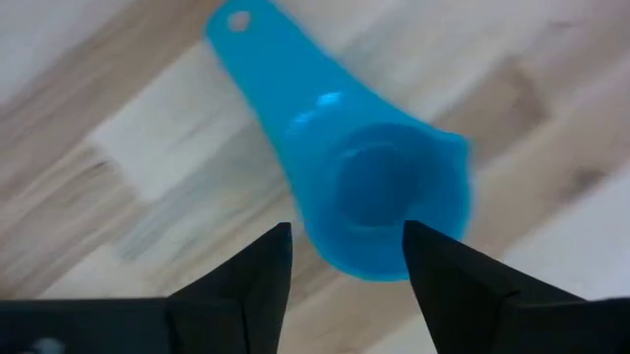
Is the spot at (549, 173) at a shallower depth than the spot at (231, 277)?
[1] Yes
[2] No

2

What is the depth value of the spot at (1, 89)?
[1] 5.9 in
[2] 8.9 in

1

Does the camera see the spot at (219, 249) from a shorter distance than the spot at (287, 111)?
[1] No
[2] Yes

1

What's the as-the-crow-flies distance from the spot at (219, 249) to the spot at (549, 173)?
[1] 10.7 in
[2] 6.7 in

2

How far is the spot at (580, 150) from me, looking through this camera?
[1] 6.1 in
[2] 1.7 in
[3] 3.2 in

1

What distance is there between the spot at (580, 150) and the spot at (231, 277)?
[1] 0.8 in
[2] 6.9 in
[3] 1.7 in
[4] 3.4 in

2

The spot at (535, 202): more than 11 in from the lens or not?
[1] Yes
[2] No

2

